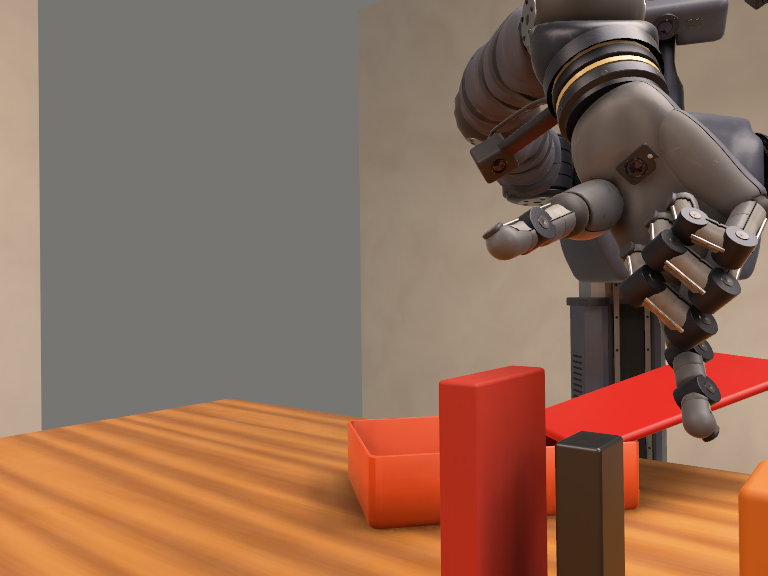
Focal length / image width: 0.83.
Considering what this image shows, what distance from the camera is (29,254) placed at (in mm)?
2192

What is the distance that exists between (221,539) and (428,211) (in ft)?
10.102

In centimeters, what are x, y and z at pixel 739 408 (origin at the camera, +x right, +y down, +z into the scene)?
(141.3, 47.9, 254.2)

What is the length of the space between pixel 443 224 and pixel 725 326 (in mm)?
1430

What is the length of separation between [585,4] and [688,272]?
0.585ft

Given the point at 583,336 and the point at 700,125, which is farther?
the point at 583,336

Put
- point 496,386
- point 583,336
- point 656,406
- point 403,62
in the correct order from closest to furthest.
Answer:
point 496,386, point 656,406, point 583,336, point 403,62

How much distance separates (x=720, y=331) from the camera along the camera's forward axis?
2.584 metres

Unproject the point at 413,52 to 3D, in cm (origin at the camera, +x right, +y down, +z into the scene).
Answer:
(16.2, -129.5, 351.9)

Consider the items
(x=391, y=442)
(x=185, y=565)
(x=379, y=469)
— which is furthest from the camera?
(x=391, y=442)

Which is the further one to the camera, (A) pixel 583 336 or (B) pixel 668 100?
(A) pixel 583 336

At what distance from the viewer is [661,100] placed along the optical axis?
32.1cm

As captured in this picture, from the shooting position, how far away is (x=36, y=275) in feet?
7.247

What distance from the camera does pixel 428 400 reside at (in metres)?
3.462

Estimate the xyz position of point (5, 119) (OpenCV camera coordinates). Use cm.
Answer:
(-126.5, -56.3, 213.8)

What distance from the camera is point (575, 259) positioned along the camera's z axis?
1.099m

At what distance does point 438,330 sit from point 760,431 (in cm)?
153.4

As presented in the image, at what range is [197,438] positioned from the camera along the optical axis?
0.783 meters

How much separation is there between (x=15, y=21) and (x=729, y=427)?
119.57 inches

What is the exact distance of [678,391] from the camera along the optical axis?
0.974 feet

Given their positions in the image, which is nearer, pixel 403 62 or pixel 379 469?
pixel 379 469

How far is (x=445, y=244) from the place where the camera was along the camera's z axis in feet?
11.131

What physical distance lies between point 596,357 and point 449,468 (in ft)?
3.171
